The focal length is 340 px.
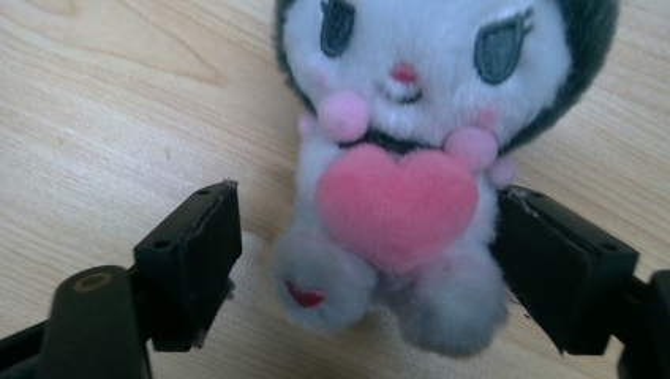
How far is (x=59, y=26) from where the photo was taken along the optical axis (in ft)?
0.35

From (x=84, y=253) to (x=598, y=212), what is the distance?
0.574 feet

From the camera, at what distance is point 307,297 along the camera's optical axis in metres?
0.07

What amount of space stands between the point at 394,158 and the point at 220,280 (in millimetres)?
50

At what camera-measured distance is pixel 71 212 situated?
11.3cm

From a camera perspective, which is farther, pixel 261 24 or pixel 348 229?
pixel 261 24

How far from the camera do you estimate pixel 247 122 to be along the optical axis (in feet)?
0.36

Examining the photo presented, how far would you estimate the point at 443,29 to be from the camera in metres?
0.06

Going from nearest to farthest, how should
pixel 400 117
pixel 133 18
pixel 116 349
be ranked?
pixel 116 349
pixel 400 117
pixel 133 18

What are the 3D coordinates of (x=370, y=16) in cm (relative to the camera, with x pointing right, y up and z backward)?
(0.7, 3.2, -6.4)

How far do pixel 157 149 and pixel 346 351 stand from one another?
95 mm

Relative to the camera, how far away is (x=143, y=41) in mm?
107

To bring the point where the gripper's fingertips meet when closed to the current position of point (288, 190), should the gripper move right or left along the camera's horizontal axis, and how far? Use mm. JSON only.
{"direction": "left", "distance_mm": 24}

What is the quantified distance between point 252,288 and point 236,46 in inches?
3.14

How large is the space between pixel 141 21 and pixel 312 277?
0.319 feet

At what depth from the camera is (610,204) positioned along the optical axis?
0.380 ft

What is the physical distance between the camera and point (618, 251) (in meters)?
0.06

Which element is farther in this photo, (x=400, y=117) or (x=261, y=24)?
(x=261, y=24)

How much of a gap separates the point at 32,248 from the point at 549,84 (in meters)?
0.15

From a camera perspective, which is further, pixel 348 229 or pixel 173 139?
pixel 173 139

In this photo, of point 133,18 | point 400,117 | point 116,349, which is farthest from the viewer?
point 133,18

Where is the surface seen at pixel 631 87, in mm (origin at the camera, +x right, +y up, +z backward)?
(96, 33, -111)

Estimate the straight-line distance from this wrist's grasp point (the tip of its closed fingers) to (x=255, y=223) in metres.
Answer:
0.04

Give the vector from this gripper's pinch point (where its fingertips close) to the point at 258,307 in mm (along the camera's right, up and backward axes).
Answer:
(-35, -34, -6)

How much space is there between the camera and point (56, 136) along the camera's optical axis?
11.1 cm

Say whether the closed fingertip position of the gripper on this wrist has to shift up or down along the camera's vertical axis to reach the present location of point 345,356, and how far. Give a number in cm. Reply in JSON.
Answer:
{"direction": "down", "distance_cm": 5.3}

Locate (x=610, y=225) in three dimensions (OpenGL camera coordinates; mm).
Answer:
(95, -12, -117)
